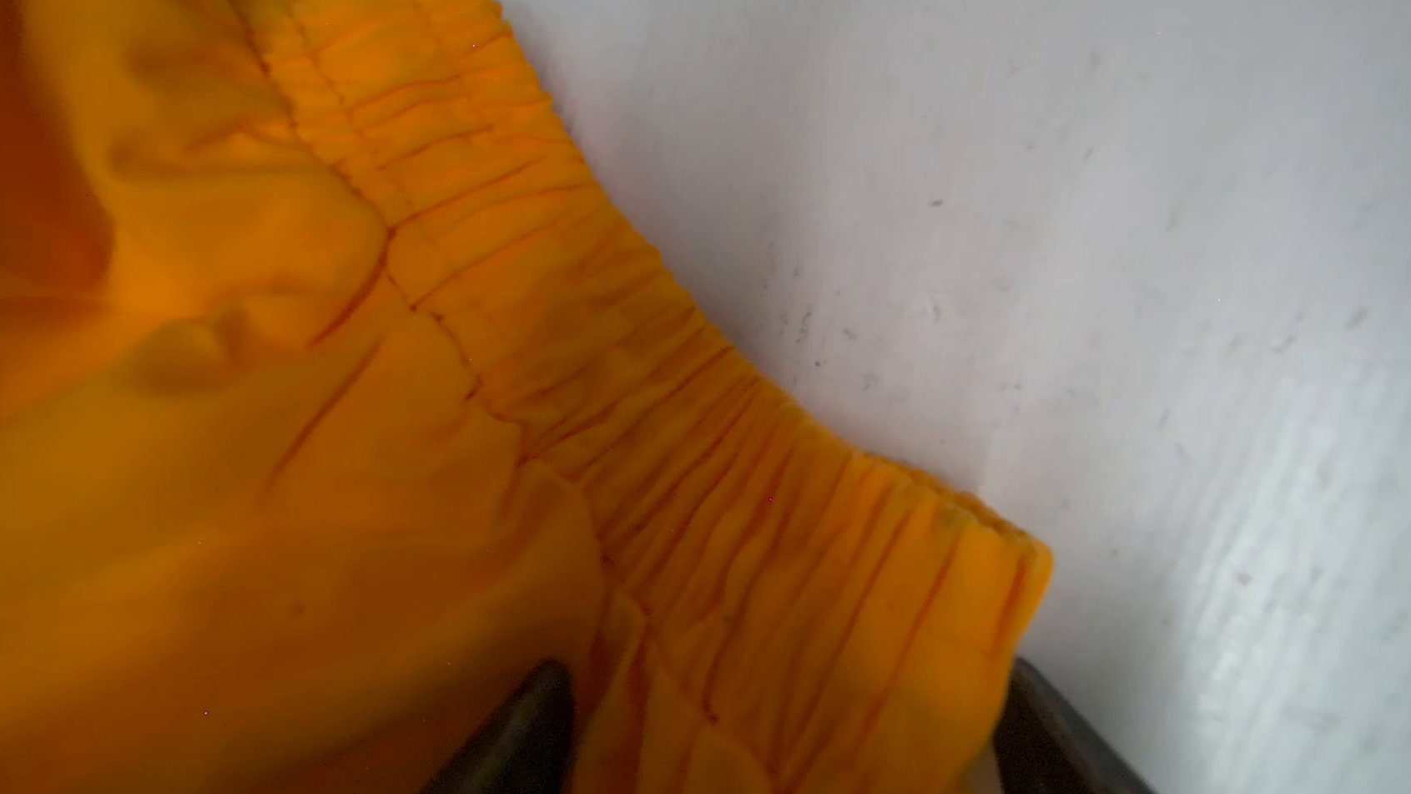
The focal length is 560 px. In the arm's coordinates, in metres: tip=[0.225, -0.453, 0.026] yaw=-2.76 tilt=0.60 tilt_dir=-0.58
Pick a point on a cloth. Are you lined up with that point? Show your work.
Cloth: at (382, 447)
Going straight down, the gripper lands at: (772, 692)
Gap right in the image ≈ -0.058 m
Gap up in the image ≈ 0.038 m
Image right, in the arm's axes = (cos(yaw), sin(yaw)) = (cos(-2.76), sin(-2.76)) = (-0.928, -0.372)
Image up, in the arm's axes = (-sin(yaw), cos(yaw)) = (0.372, -0.928)
Move = gap right * image right + gap up * image up = -0.058 * (-0.928, -0.372) + 0.038 * (0.372, -0.928) = (0.068, -0.014) m
New position = tip + move = (0.225, -0.453) + (0.068, -0.014) = (0.293, -0.467) m
Length of the move = sqrt(0.068^2 + (-0.014)^2) = 0.069 m
Lined up (within 0.02 m)? 0.069 >= 0.02, so no
